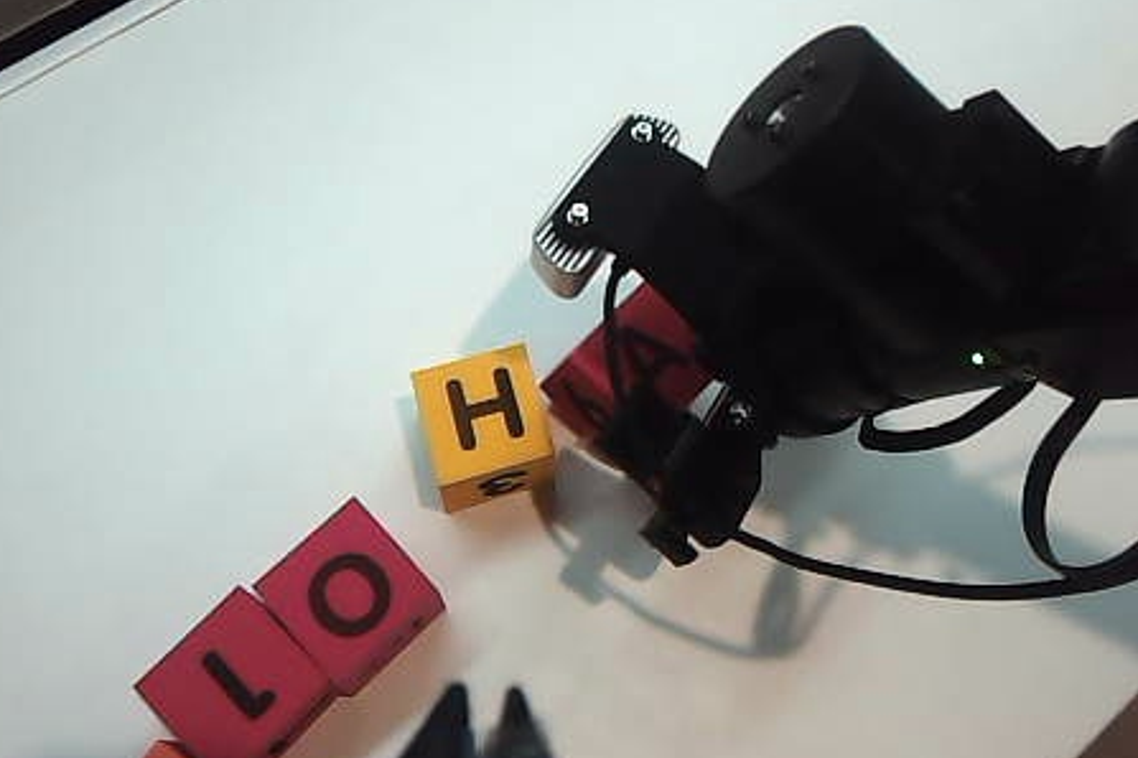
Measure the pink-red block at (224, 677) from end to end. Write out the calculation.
Actual span ≈ 5.5 cm
Endpoints: (187, 638), (287, 743)
Span in the image = √((287 - 187)² + (743 - 638)²) = 145 px
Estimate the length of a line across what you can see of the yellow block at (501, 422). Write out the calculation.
Actual span ≈ 4.9 cm
Endpoints: (428, 442), (544, 411)
Span in the image = √((544 - 428)² + (442 - 411)²) = 120 px
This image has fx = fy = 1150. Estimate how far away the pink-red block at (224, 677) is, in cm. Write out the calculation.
Depth = focal length × actual span / span in the image = 1150 × 5.5 / 145 = 43.6 cm
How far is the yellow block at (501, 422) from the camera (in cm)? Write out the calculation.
Depth = focal length × actual span / span in the image = 1150 × 4.9 / 120 = 47.0 cm
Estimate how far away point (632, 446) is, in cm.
41.6
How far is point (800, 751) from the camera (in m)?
0.48
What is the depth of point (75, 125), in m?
0.59
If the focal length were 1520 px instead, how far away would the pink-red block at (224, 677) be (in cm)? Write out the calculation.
Depth = focal length × actual span / span in the image = 1520 × 5.5 / 145 = 57.7 cm
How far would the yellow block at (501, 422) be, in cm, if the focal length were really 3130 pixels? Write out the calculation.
Depth = focal length × actual span / span in the image = 3130 × 4.9 / 120 = 127.8 cm
